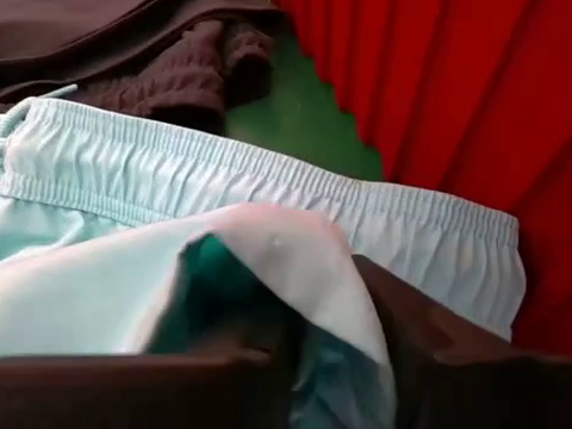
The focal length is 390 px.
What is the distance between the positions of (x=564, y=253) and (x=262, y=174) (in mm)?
108

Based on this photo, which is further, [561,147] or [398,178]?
[398,178]

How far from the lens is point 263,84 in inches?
10.77

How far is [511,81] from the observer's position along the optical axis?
12.5 cm

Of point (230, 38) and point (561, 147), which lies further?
point (230, 38)

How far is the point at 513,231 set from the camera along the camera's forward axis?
13.8 centimetres

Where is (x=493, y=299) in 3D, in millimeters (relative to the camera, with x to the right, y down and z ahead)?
(73, 30, 135)

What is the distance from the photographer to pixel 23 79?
22.0 cm

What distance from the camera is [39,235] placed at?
0.528 feet

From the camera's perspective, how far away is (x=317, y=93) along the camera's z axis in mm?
277

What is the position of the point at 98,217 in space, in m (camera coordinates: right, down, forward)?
(-0.079, 0.001, 0.160)

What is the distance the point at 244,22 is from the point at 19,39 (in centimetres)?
14.1

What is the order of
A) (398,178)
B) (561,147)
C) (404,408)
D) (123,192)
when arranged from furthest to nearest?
(398,178) → (123,192) → (561,147) → (404,408)

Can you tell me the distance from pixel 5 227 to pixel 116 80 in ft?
0.384

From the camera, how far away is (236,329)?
6.5 cm

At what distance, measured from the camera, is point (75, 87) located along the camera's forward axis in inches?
8.88

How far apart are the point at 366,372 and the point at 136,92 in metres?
0.204
